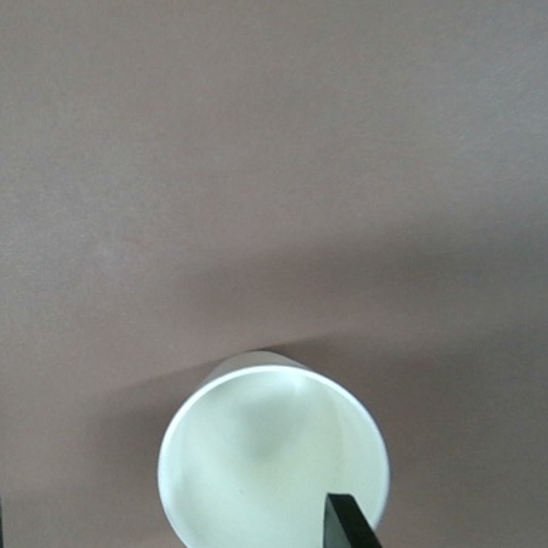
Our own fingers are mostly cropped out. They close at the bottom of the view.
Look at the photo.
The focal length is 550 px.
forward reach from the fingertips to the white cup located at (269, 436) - 99 mm
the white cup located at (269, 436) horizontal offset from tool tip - right by 45 mm
